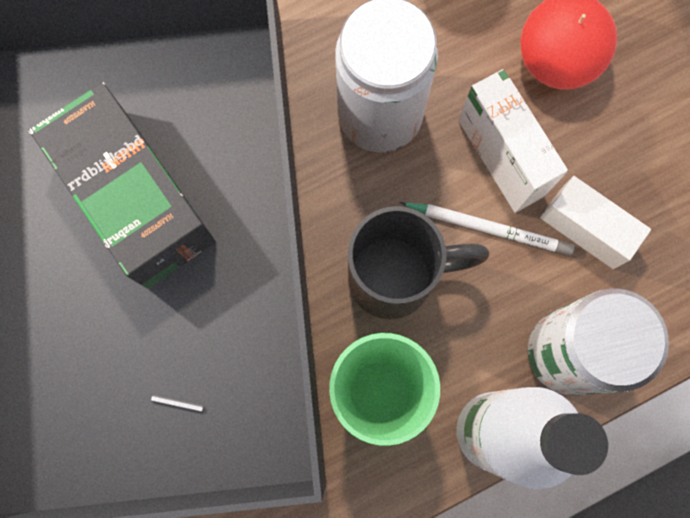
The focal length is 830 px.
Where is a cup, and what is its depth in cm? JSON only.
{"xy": [385, 388], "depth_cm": 63.6}
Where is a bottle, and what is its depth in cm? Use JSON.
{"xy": [530, 437], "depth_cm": 44.4}
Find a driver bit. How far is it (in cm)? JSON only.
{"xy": [177, 403], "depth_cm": 63.1}
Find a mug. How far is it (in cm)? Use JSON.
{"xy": [402, 261], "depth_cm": 65.4}
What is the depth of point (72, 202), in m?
0.665
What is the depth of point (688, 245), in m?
0.659
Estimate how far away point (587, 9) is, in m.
0.625
